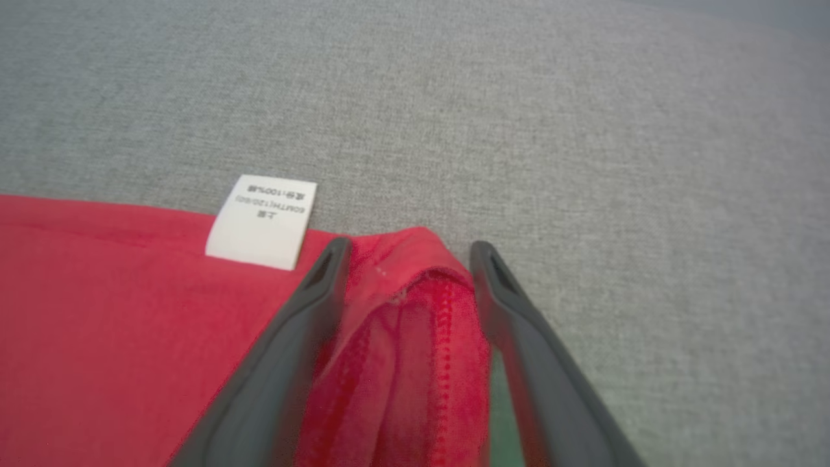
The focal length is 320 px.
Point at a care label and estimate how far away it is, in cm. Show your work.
Location: (262, 221)
Edge pixels: (220, 211), (306, 228)
Apparent size = √((306 - 220)² + (228 - 211)²) = 88 px
Physical size ≈ 2.9 cm
Depth = focal length · physical size / apparent size = 320 · 2.9 / 88 = 10.5 cm
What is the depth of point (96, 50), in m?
0.134
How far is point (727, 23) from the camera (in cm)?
17.1
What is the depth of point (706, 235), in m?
0.107
